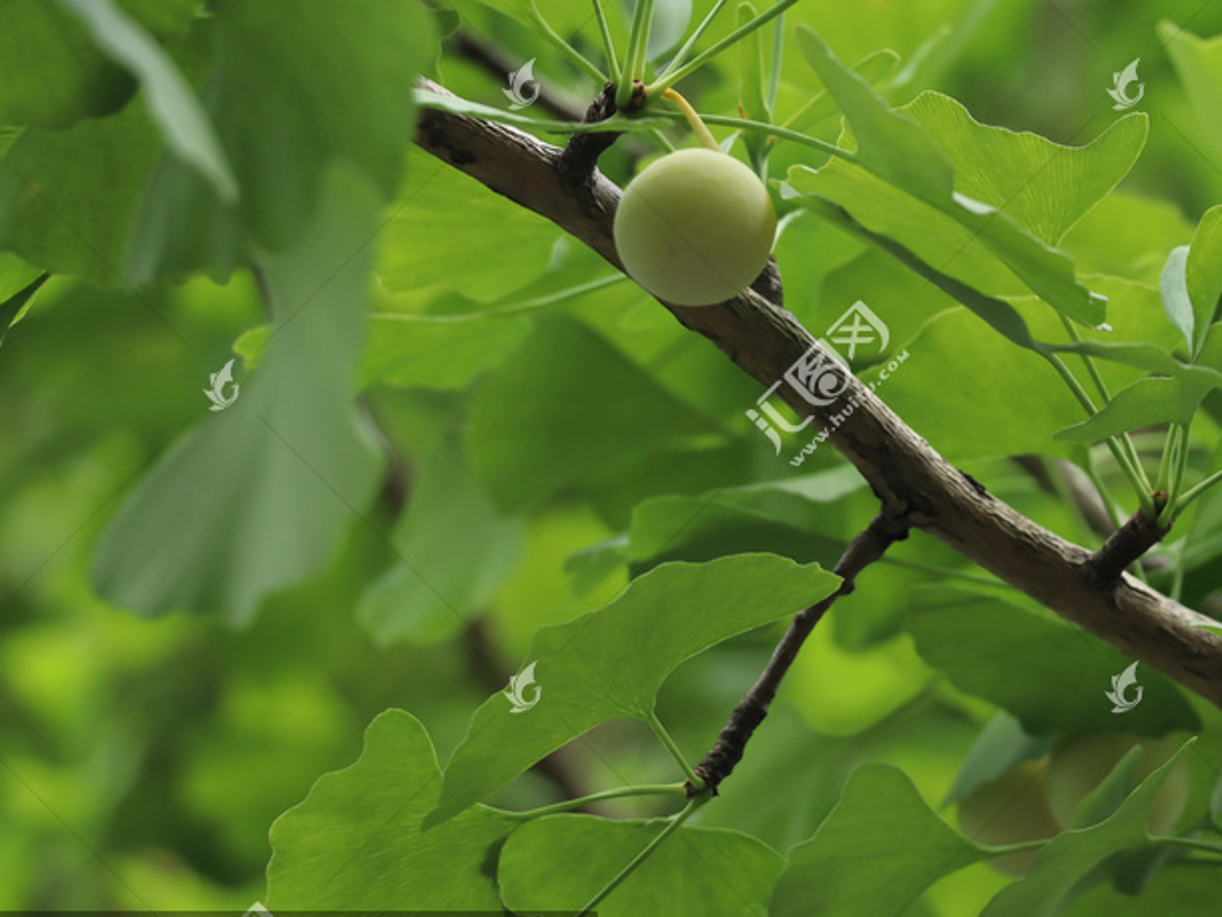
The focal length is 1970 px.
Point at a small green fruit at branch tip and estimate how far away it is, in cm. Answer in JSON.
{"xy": [695, 227], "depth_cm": 26.0}
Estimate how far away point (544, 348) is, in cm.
36.5
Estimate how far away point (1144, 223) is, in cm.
39.4
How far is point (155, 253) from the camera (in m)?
0.209
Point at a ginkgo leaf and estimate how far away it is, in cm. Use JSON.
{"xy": [623, 663], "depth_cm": 27.9}
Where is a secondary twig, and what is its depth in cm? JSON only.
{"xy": [791, 649], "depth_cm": 29.1}
